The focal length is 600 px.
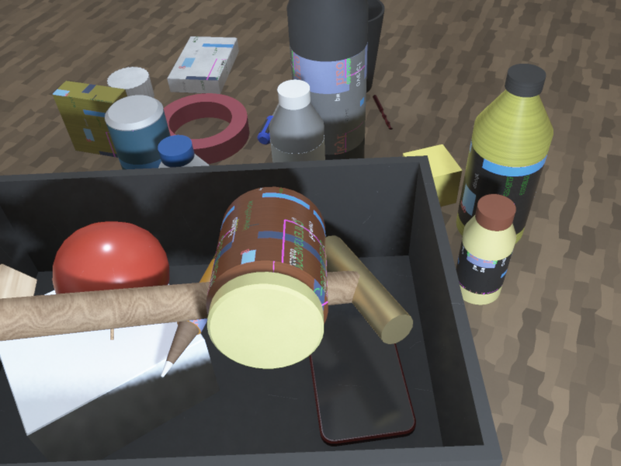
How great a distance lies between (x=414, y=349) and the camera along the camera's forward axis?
0.509 metres

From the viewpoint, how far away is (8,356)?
43.2cm

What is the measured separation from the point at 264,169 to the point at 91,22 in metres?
0.619

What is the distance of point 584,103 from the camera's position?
29.40 inches

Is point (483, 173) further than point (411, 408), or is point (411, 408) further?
point (483, 173)

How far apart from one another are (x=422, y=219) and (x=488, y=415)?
0.627 ft

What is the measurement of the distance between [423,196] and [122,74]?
48.2cm

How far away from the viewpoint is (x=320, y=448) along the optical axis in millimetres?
452

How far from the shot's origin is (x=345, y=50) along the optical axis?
21.71 inches

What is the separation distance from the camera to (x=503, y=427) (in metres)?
0.461

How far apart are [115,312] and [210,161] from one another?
35.0cm

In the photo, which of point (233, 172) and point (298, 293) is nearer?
point (298, 293)

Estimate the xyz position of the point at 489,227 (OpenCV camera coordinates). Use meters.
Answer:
(0.144, -0.004, 0.481)

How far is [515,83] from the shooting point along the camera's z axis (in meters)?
0.478

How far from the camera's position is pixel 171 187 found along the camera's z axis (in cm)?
51.2

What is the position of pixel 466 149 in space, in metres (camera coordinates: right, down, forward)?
(0.181, -0.097, 0.695)

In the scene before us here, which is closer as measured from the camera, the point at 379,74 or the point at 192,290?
the point at 192,290
